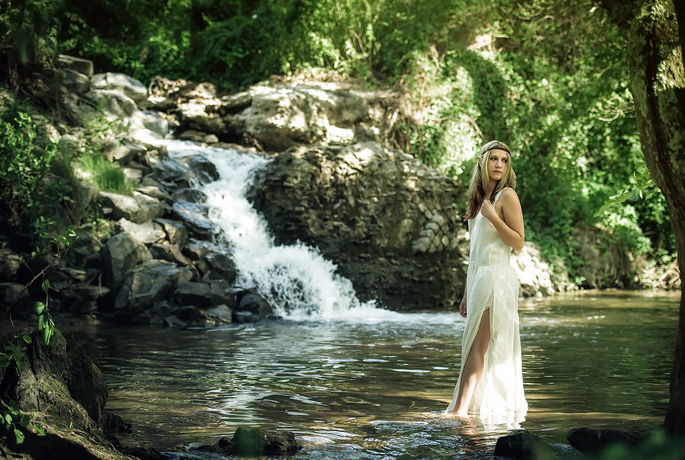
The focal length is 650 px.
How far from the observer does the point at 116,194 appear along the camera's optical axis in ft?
39.0

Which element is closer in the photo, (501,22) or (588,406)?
(588,406)

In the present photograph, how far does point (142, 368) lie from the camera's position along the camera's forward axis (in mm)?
6480

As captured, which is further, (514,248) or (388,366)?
(388,366)

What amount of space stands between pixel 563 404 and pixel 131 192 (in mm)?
9387

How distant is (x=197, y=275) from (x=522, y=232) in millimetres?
7483

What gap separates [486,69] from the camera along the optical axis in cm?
1886

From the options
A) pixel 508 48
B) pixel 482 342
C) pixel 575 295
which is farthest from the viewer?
pixel 508 48

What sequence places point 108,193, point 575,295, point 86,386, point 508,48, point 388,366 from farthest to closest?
point 508,48, point 575,295, point 108,193, point 388,366, point 86,386

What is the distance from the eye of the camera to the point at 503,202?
4.46 m

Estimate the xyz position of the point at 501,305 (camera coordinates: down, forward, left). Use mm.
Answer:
(516, 4492, -1096)

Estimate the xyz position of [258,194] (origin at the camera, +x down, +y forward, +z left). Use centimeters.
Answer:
(-74, 1375, 178)

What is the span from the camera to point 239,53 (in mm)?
19672

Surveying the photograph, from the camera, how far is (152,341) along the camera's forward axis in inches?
330

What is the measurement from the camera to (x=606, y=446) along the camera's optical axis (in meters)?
3.36

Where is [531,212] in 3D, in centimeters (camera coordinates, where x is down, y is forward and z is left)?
(-50, 1841, -531)

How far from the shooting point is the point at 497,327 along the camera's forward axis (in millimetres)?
4488

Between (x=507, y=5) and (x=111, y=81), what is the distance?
11.2 m

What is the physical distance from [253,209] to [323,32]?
8041 mm

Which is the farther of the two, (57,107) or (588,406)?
(57,107)

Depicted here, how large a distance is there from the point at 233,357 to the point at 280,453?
12.5 ft

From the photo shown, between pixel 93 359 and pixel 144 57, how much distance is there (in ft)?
50.0

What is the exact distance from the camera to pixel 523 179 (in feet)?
59.3
